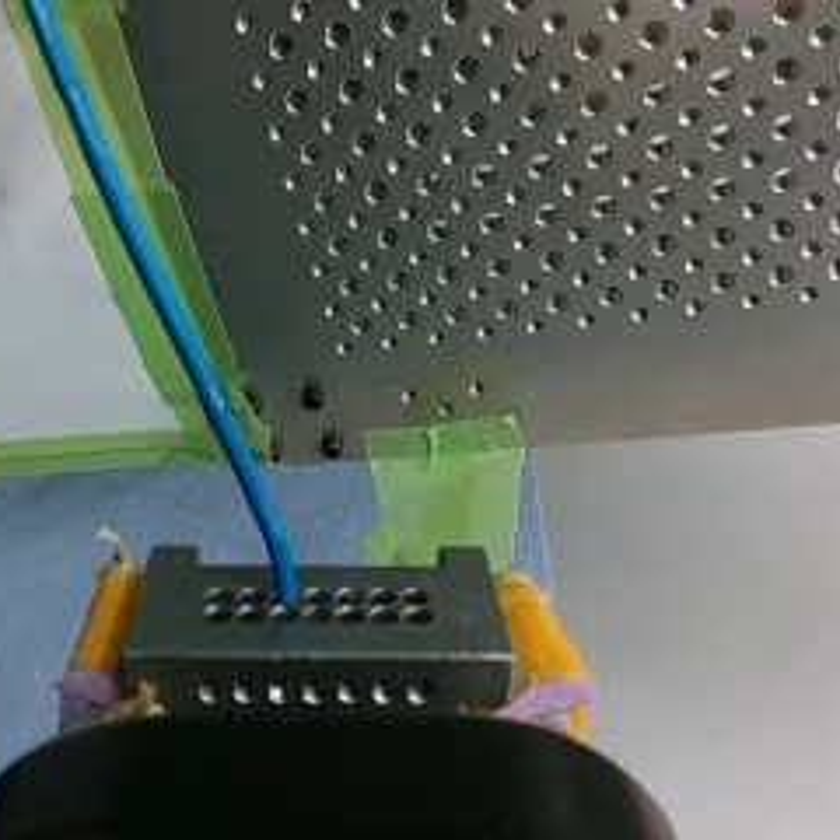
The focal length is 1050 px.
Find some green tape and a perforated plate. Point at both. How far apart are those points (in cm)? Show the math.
Green tape: at (446, 467), depth ~ 48.8 cm
Perforated plate: at (614, 218), depth ~ 38.9 cm
Difference across the image ~ 10.5 cm
Depth difference = 48.8 - 38.9 = 9.9 cm
Straight-line distance = sqrt(difference across the image**2 + depth difference**2) = sqrt(10.5**2 + 9.9**2) = 14.4 cm
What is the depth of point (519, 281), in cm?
41.4
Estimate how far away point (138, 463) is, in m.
0.535
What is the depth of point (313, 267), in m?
0.425
